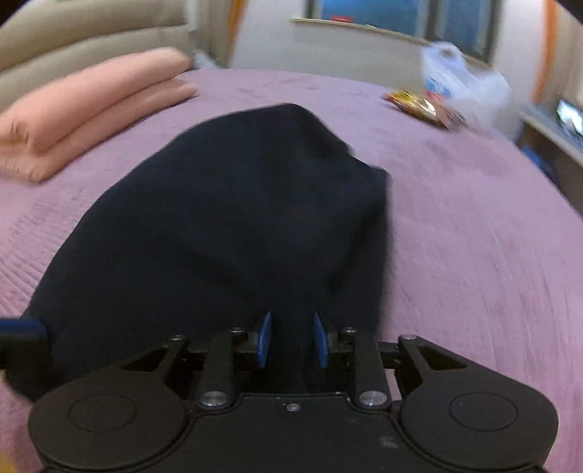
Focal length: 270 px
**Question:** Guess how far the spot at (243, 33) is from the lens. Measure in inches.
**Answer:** Somewhere near 63.8 inches.

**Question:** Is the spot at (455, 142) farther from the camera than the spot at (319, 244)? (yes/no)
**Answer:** yes

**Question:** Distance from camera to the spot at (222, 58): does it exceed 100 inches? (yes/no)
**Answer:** no

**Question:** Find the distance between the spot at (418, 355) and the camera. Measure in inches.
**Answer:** Somewhere near 2.8 inches.

